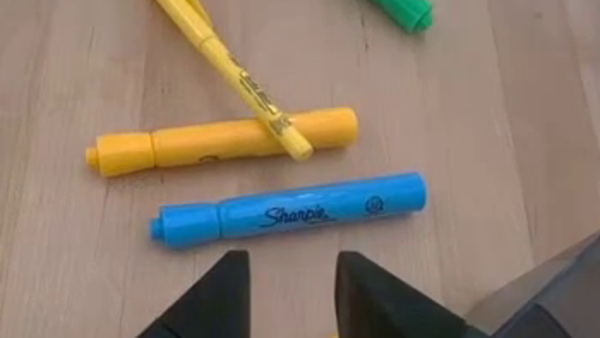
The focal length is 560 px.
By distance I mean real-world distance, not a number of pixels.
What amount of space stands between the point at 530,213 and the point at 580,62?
4.11 inches

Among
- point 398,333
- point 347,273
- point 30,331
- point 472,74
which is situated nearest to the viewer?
point 398,333

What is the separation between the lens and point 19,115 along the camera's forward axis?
0.241 metres

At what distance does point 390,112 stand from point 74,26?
0.532ft

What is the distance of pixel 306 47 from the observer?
294 mm

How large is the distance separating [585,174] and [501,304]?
0.099 m

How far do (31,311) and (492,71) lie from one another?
0.257 meters

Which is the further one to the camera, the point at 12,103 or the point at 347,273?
the point at 12,103

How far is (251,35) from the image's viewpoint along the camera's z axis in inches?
11.40

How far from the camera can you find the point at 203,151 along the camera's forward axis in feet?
0.785

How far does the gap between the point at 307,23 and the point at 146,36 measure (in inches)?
3.32

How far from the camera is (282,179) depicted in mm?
257

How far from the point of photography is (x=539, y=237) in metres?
0.277

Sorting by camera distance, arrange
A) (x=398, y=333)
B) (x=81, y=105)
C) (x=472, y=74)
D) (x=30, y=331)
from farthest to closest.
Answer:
(x=472, y=74)
(x=81, y=105)
(x=30, y=331)
(x=398, y=333)

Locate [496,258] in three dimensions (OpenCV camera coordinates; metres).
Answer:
(0.089, 0.041, 0.267)

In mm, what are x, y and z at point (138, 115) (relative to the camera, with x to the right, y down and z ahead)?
(-76, -25, 255)

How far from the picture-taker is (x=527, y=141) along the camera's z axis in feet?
0.983

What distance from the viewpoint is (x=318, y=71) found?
288 mm

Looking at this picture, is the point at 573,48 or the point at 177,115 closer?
the point at 177,115

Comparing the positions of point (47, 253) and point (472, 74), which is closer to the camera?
point (47, 253)

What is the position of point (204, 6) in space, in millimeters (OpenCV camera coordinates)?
(-50, -84, 290)

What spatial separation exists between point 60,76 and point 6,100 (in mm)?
27

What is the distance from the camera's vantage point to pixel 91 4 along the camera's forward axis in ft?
0.907
